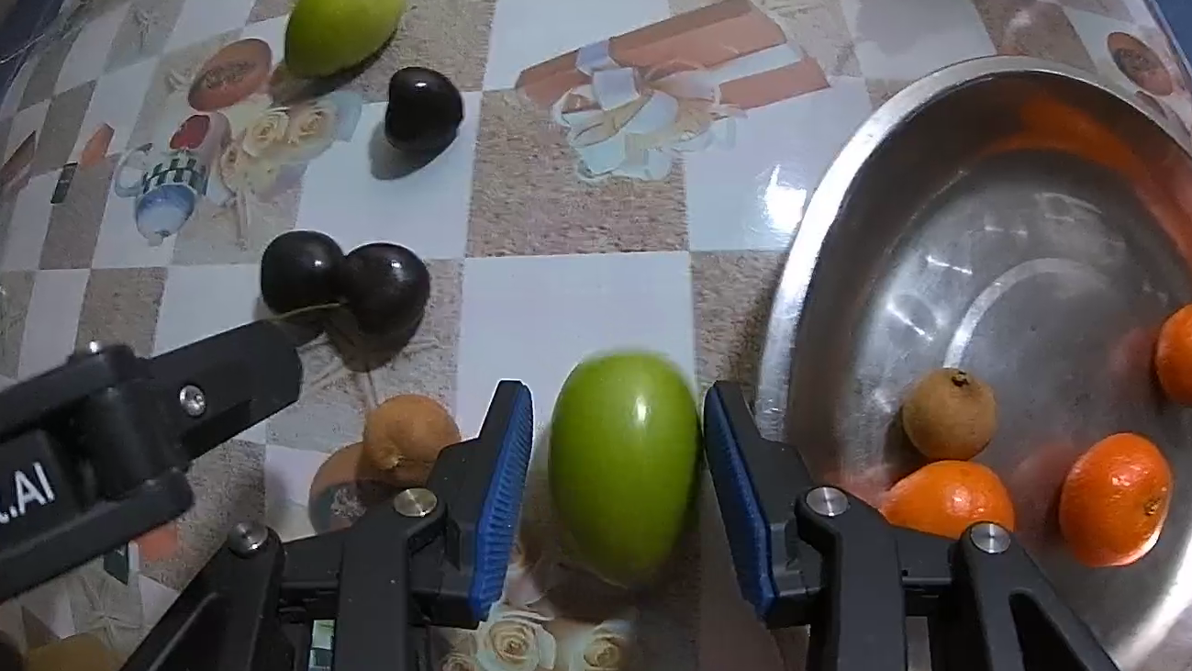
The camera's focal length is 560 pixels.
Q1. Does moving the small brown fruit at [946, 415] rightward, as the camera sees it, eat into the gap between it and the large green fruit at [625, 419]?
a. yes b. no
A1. b. no

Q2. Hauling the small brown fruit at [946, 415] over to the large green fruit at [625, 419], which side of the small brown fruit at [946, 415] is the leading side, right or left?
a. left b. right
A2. a. left

